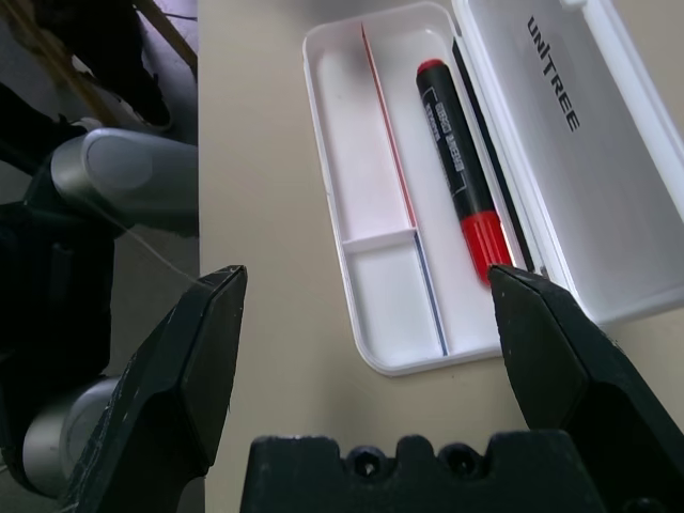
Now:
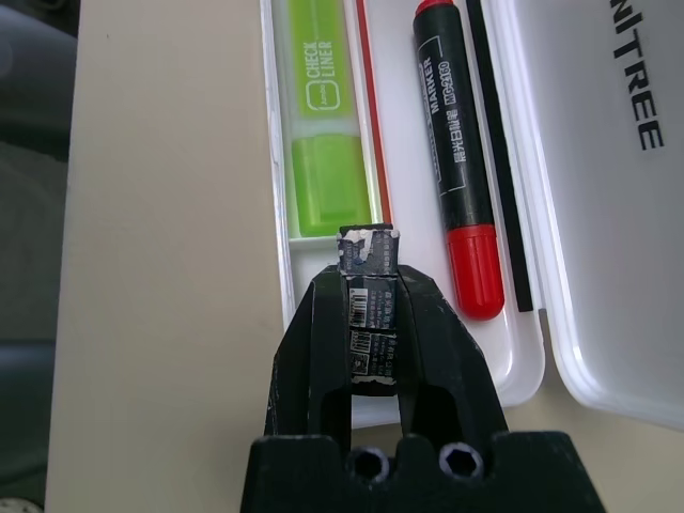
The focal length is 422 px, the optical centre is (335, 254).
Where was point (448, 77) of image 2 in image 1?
[443, 113]
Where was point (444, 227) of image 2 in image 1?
[458, 218]
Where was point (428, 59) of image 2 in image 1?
[428, 104]
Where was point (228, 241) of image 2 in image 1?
[302, 252]
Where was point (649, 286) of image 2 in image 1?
[595, 224]
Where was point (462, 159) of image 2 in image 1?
[461, 168]
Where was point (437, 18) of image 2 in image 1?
[431, 75]
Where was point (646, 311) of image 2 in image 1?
[597, 243]
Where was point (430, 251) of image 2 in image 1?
[449, 239]
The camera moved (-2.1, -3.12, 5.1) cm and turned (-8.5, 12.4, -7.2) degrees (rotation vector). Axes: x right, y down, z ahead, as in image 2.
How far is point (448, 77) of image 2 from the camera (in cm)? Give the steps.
Same point in image 1: (443, 113)
Lens distortion: small
With the camera's turn undone = (443, 113) rotated by (8.5, -12.4, 7.2) degrees = (374, 56)
Parallax in x = 374 - 448 = -74 px
Pixels from centre = 374 - 335 = 39 px
Depth = (focal length × move right - pixels from centre × move ahead) / parallax = (422 × (-2.1) - 39 × 5.1) / (-74) = (-886.2 - 198.9) / (-74) = -1085.1 / (-74) = 14.7 cm
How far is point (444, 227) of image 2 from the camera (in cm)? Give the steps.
Same point in image 1: (458, 218)
Lens distortion: small
With the camera's turn undone = (458, 218) rotated by (8.5, -12.4, 7.2) degrees = (372, 166)
Parallax in x = 372 - 444 = -72 px
Pixels from centre = 372 - 335 = 37 px
Depth = (focal length × move right - pixels from centre × move ahead) / parallax = (422 × (-2.1) - 37 × 5.1) / (-72) = (-886.2 - 188.7) / (-72) = -1074.9 / (-72) = 14.9 cm
